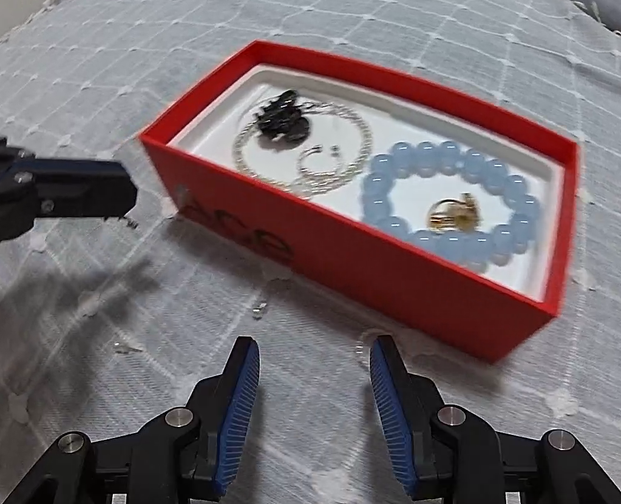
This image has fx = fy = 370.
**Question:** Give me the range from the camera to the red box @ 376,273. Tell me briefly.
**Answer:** I'd say 13.3 cm.

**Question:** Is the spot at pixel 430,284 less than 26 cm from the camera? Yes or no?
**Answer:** yes

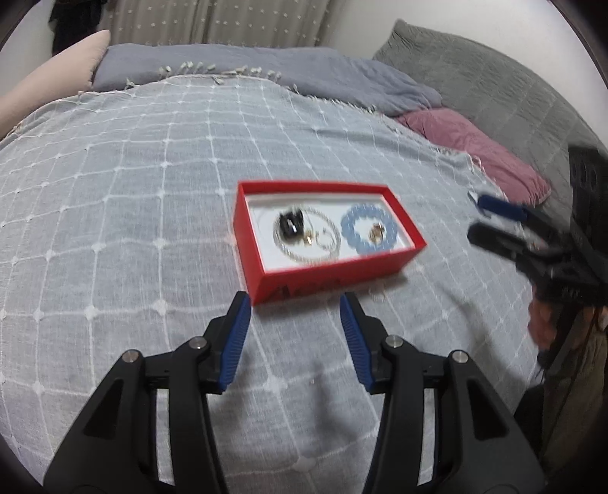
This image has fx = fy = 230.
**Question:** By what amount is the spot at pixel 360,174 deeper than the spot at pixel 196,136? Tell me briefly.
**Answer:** Just about 5.4 cm.

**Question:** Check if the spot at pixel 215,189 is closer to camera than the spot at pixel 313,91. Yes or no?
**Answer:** yes

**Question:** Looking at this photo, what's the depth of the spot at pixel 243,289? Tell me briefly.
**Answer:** The camera is 19.5 cm from the spot at pixel 243,289.

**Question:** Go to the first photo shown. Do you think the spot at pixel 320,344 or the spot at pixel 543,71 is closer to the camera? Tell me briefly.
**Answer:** The nearer one is the spot at pixel 320,344.

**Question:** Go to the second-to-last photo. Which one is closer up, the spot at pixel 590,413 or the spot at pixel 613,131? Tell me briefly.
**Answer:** The spot at pixel 590,413 is the nearer one.

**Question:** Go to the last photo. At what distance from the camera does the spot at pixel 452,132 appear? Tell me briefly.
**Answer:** It's 68.6 cm away.

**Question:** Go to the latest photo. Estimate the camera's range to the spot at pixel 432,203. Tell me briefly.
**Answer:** That's 40.2 cm.

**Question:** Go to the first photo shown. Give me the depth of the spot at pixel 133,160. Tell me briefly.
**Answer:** About 21.9 cm from the camera.

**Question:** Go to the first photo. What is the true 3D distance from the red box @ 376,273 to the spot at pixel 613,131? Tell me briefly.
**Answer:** About 27.3 cm, straight-line.

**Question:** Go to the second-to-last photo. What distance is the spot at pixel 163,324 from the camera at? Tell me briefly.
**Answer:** Depth: 15.9 cm.

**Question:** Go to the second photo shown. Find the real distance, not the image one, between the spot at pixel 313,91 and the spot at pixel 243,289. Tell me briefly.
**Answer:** ~69.9 cm

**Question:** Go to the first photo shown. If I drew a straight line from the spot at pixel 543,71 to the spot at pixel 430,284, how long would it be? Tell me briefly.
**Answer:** Just about 30.0 cm.

